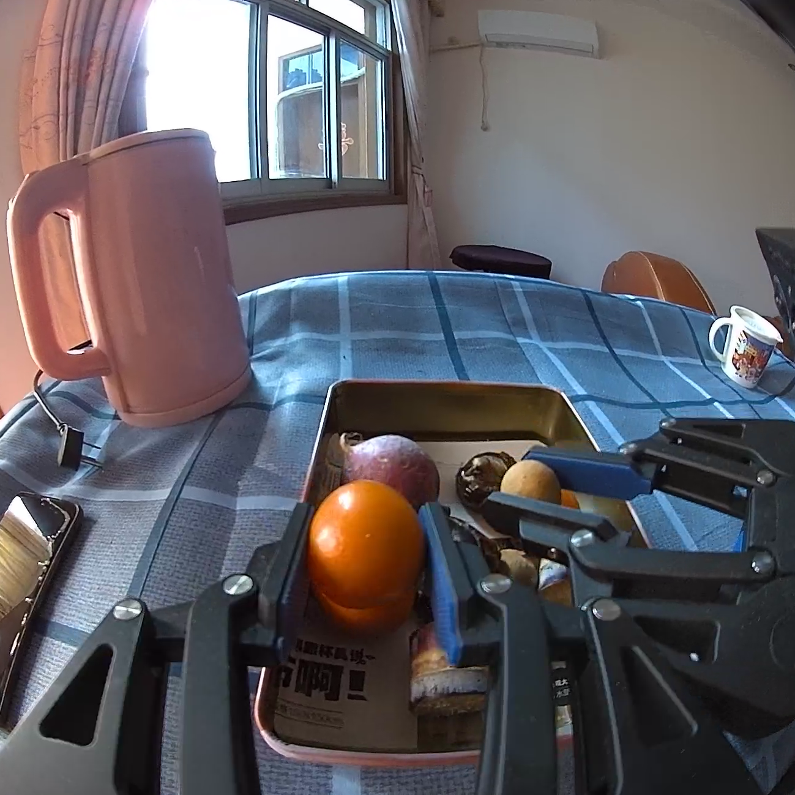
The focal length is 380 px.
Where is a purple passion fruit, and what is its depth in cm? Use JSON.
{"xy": [390, 467], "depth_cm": 16.0}
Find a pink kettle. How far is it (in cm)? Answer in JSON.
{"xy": [145, 276], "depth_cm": 22.2}
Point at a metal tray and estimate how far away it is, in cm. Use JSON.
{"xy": [451, 395], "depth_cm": 22.9}
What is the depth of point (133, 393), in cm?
25.5
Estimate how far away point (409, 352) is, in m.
0.35
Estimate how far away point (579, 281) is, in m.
2.10
